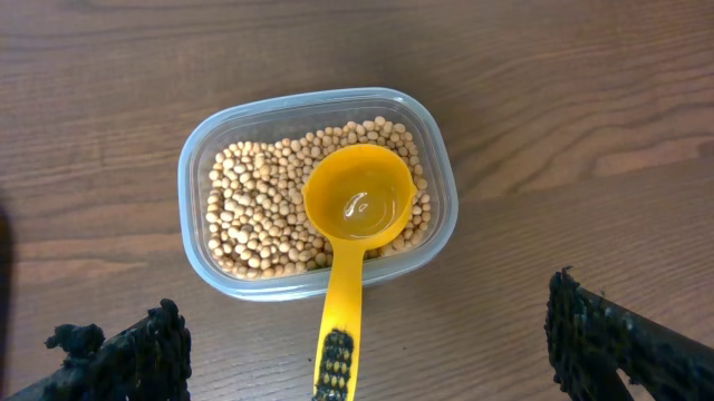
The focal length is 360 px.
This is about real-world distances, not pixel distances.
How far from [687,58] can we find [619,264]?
0.230 meters

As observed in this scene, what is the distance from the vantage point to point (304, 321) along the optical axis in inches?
10.27

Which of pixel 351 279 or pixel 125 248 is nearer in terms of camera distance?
pixel 351 279

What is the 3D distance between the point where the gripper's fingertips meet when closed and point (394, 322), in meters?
0.182

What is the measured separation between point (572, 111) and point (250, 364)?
0.341m

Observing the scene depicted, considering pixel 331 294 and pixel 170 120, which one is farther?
pixel 170 120

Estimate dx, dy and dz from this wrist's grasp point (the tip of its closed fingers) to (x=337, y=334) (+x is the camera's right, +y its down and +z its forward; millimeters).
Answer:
(-8, 34, 87)

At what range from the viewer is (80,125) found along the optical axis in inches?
11.35

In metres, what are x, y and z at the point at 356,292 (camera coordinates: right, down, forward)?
(0.001, 0.049, 0.188)

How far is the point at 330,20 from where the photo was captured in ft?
1.092

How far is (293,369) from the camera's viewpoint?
252 mm

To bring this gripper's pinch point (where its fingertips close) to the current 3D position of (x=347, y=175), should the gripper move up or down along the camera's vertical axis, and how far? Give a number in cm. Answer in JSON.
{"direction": "up", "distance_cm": 5.0}

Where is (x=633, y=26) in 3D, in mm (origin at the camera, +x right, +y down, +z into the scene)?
(279, -173, 358)

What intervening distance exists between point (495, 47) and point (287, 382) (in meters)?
0.336

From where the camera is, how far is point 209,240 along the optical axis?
0.210 metres

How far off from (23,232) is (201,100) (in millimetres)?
161

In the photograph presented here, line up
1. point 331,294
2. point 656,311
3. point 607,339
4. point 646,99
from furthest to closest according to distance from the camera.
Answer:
point 646,99 → point 656,311 → point 331,294 → point 607,339

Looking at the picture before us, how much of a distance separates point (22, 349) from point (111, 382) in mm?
253

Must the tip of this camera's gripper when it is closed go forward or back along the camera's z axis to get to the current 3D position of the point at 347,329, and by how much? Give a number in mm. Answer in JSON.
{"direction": "forward", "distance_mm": 87}

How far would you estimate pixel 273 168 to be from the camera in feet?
0.811

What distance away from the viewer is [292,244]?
0.751 feet

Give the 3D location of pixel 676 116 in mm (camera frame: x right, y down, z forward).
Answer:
(300, -76, 333)

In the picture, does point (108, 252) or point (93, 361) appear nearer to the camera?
point (93, 361)

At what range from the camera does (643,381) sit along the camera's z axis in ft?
0.201

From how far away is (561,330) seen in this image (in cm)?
8.2

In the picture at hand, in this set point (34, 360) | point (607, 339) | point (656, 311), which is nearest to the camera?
point (607, 339)

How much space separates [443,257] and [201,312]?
0.183 metres
